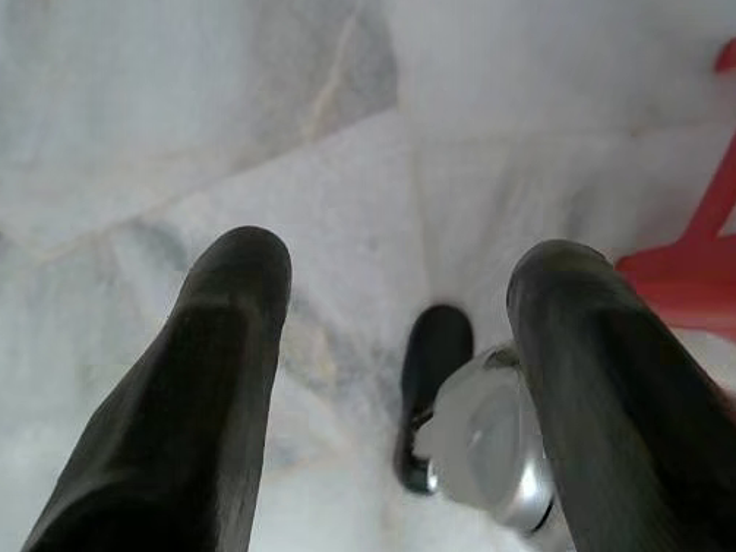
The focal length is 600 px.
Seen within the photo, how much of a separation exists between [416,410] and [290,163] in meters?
0.30

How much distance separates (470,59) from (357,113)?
140 millimetres

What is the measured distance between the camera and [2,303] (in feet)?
2.15

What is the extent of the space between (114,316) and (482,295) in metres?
0.40

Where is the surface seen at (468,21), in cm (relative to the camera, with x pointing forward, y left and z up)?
(65.6, -11.2, 28.6)

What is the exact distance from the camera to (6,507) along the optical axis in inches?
25.70

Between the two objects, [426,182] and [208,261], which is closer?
[208,261]

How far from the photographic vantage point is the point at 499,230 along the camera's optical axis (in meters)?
0.65

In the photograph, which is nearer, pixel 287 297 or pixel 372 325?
pixel 287 297

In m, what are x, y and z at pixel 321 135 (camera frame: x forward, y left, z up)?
(0.653, 0.053, 0.155)

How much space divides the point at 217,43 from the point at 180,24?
49mm

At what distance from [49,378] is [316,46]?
0.47 meters

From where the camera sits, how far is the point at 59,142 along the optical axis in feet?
2.15

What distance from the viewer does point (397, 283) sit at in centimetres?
64.8

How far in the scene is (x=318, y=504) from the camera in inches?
25.38

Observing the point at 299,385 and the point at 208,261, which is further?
the point at 299,385

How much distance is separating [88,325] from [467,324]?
0.41 metres

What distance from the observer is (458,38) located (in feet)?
2.15

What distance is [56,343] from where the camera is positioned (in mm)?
653

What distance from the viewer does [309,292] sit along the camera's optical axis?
2.128ft

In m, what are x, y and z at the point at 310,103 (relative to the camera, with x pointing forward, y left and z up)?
(0.654, 0.065, 0.192)
